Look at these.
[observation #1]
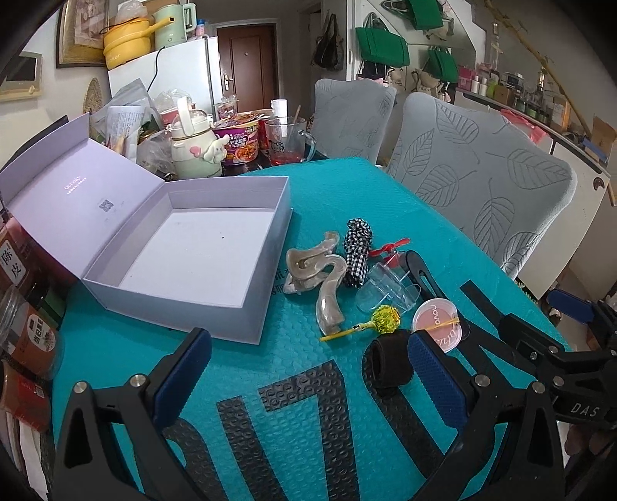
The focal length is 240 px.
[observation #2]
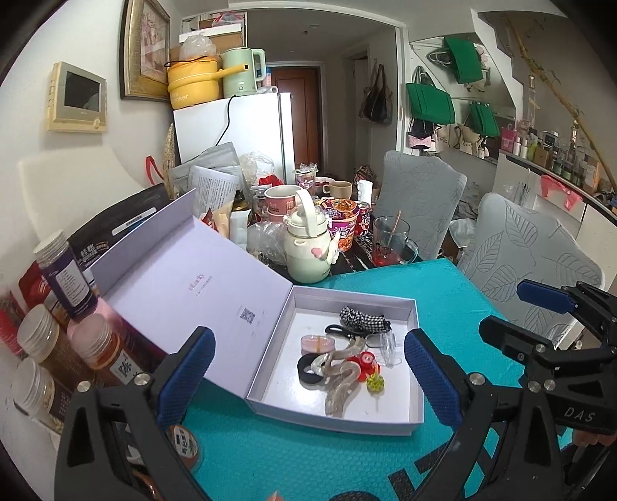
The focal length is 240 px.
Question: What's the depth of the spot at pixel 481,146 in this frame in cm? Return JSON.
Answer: {"result_cm": 175.3}

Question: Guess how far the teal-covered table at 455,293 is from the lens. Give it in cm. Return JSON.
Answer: {"result_cm": 43.9}

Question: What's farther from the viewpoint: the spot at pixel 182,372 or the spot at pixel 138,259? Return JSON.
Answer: {"result": "spot at pixel 138,259"}

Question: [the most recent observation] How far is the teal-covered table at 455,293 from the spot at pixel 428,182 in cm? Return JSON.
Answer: {"result_cm": 52.9}

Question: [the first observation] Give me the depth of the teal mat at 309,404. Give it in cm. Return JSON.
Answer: {"result_cm": 16.5}

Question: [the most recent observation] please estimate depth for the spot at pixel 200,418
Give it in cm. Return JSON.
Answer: {"result_cm": 26.5}

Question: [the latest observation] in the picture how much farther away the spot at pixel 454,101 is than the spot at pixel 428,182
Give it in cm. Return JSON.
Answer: {"result_cm": 77.9}

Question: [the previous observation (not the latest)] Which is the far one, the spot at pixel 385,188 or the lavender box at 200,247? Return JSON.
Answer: {"result": "spot at pixel 385,188"}

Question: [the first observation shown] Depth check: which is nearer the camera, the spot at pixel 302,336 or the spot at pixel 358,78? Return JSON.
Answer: {"result": "spot at pixel 302,336"}

